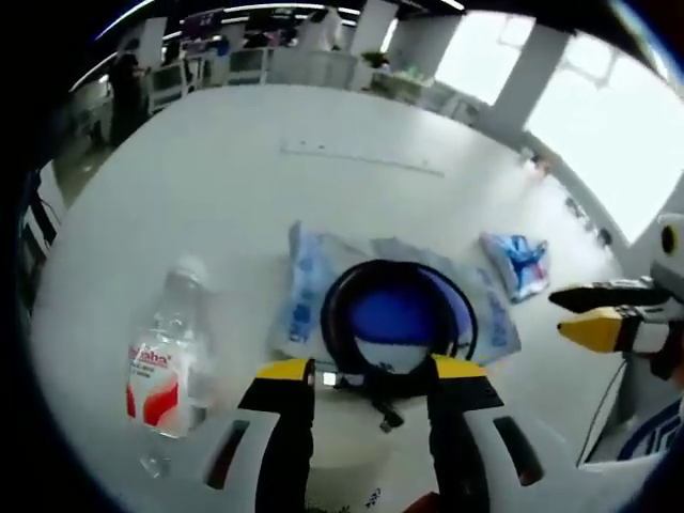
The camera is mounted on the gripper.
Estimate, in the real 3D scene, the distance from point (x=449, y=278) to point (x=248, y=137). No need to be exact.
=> 38 centimeters
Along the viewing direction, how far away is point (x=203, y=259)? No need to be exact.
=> 17 centimeters
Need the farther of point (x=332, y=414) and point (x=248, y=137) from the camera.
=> Point (x=248, y=137)
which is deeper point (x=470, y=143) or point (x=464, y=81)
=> Point (x=464, y=81)
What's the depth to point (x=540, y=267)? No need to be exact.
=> 30 centimeters
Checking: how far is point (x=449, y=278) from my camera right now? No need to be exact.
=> 21 centimeters
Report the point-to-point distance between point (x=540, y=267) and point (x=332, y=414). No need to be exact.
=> 37 centimeters
